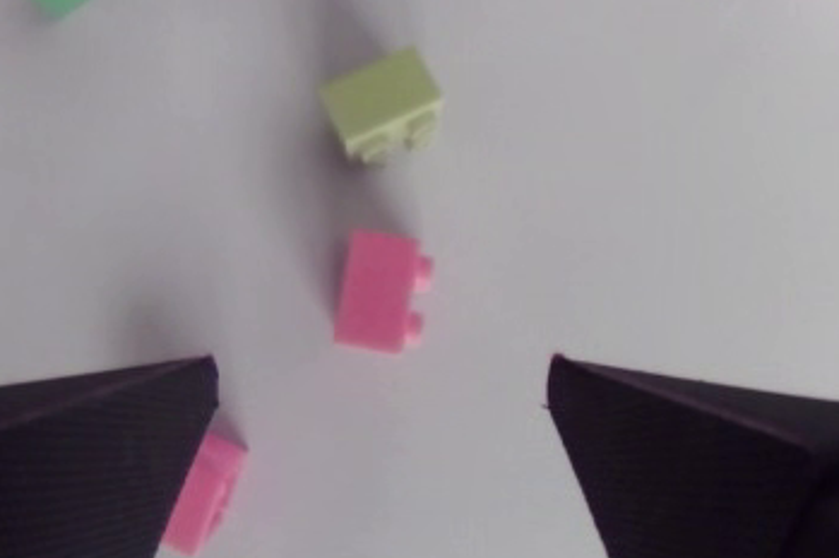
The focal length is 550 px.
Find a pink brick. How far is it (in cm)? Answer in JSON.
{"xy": [388, 272], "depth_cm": 14.6}
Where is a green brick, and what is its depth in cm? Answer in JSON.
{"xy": [381, 102], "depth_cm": 15.3}
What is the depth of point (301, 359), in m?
0.173
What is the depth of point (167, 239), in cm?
17.8
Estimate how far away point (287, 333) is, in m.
0.174
